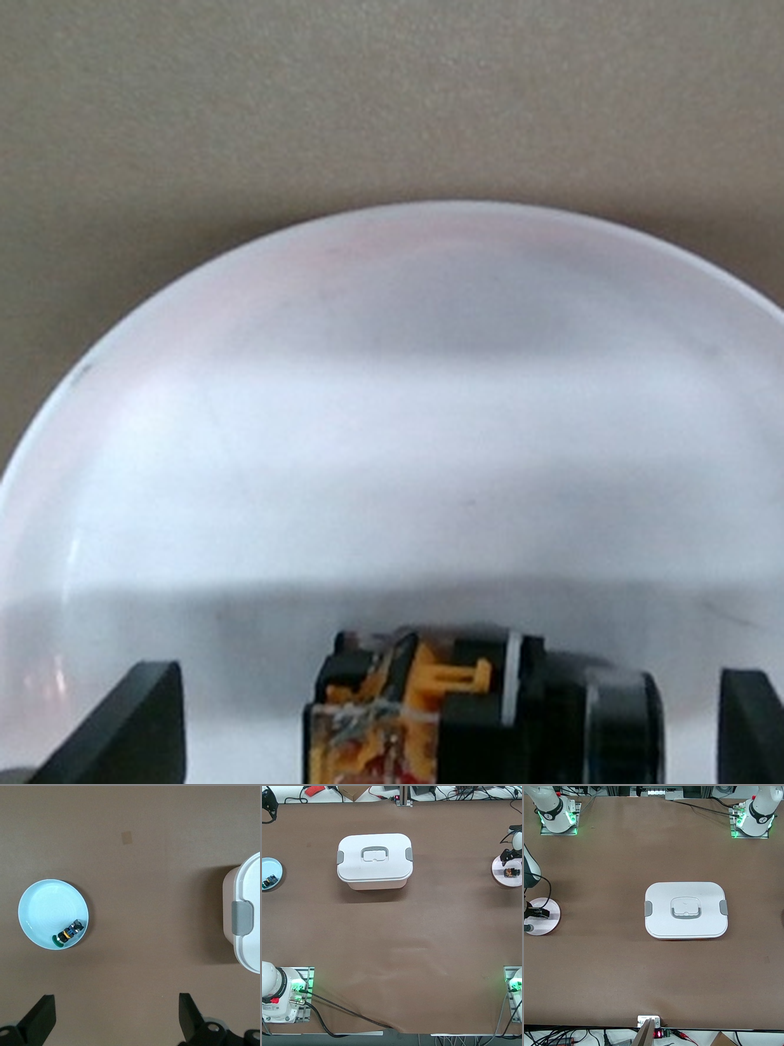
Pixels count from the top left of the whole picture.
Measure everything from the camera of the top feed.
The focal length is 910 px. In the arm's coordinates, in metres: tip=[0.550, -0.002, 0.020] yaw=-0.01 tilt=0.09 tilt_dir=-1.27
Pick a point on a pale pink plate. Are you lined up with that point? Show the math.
Pale pink plate: at (469, 401)
Spot straight below the gripper: (461, 639)
Offset right in the image: about 0.003 m
Offset up in the image: about 0.048 m
Image right, in the arm's axes = (cos(yaw), sin(yaw)) = (cos(-0.01), sin(-0.01)) = (1.000, -0.010)
Image up, in the arm's axes = (-sin(yaw), cos(yaw)) = (0.010, 1.000)
Move = offset right * image right + offset up * image up = 0.003 * (1.000, -0.010) + 0.048 * (0.010, 1.000) = (0.003, 0.048) m
Target = tip + move = (0.550, -0.002) + (0.003, 0.048) = (0.553, 0.046) m
Distance to move = sqrt(0.003^2 + 0.048^2) = 0.048 m
Lined up (within 0.02 m)? 0.048 >= 0.02, so no
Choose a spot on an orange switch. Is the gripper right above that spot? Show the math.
Orange switch: at (479, 745)
Spot straight below the gripper: (461, 639)
Offset right in the image: about 0.003 m
Offset up in the image: about -0.010 m
Image right, in the arm's axes = (cos(yaw), sin(yaw)) = (cos(-0.01), sin(-0.01)) = (1.000, -0.010)
Image up, in the arm's axes = (-sin(yaw), cos(yaw)) = (0.010, 1.000)
Move = offset right * image right + offset up * image up = 0.003 * (1.000, -0.010) + (-0.010) * (0.010, 1.000) = (0.003, -0.010) m
Target = tip + move = (0.550, -0.002) + (0.003, -0.010) = (0.553, -0.012) m
Distance to move = sqrt(0.003^2 + (-0.010)^2) = 0.010 m
Lined up (within 0.02 m)? 0.010 < 0.02, so yes
